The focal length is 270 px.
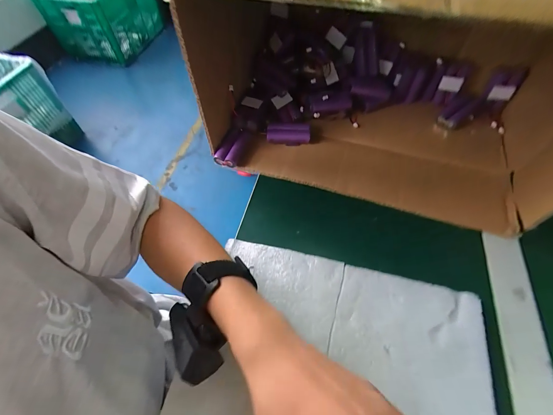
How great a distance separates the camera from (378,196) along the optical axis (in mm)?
401

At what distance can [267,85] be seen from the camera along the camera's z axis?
0.437m

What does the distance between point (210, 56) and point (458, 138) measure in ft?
1.288

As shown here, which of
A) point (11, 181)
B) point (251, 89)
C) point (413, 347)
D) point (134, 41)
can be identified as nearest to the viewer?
point (11, 181)

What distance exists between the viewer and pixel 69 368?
18.1 centimetres

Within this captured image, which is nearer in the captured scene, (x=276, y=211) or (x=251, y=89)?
(x=276, y=211)

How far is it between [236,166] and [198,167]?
0.959 metres

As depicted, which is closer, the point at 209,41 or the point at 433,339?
the point at 433,339

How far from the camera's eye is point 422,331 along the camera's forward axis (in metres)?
0.266

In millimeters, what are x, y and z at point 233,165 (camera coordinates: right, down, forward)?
(-63, -61, 388)

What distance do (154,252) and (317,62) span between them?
0.366 meters

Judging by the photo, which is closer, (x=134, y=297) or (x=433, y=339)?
(x=433, y=339)

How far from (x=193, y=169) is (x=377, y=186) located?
108.0 cm

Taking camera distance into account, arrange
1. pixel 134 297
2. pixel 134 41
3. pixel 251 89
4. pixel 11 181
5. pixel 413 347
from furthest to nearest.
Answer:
pixel 134 41 > pixel 251 89 > pixel 134 297 > pixel 413 347 > pixel 11 181

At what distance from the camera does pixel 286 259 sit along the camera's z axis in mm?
308

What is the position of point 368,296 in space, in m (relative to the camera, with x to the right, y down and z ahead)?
(0.098, 0.095, 0.285)

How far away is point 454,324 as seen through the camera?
0.270 metres

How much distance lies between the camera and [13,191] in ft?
0.538

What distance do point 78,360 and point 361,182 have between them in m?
0.365

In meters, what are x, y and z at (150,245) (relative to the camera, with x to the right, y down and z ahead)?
(-0.137, 0.042, 0.290)

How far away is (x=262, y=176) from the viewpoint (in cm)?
38.9

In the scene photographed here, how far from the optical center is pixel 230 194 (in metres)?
1.300

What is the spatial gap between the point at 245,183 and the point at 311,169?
2.987 feet
